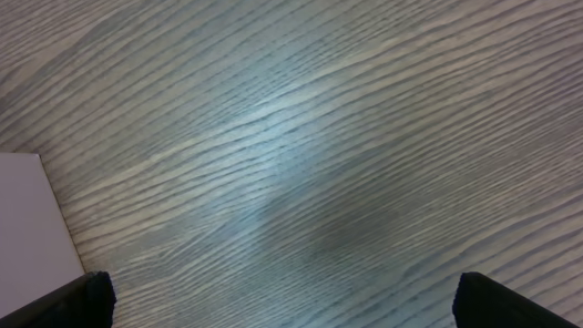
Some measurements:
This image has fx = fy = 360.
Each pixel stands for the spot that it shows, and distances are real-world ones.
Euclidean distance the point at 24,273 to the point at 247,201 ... 15.8 cm
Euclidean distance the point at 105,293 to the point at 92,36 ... 26.7 cm
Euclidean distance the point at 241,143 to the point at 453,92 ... 16.9 cm
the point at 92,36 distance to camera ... 28.8 cm
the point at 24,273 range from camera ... 23.1 cm
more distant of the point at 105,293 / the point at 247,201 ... the point at 247,201
